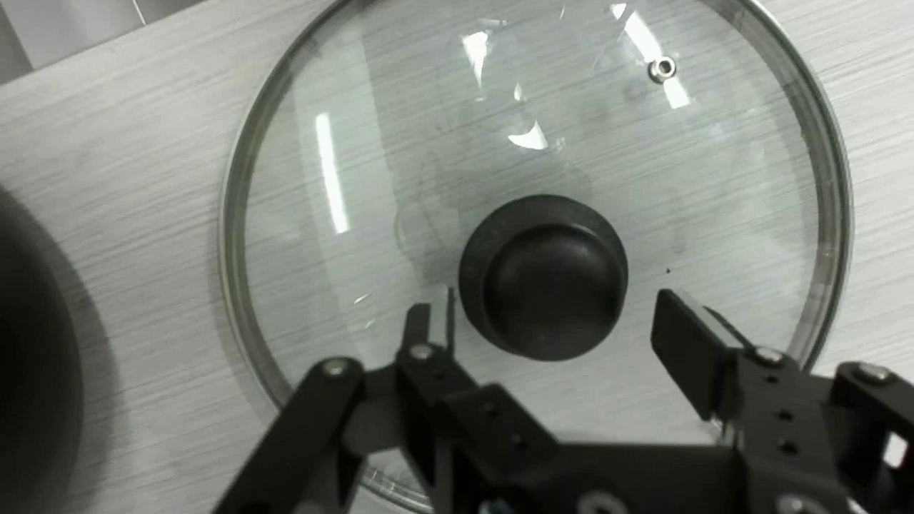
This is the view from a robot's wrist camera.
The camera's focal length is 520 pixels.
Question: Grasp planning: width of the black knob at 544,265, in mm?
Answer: 58 millimetres

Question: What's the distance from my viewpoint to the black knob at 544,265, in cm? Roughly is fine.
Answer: 17 centimetres

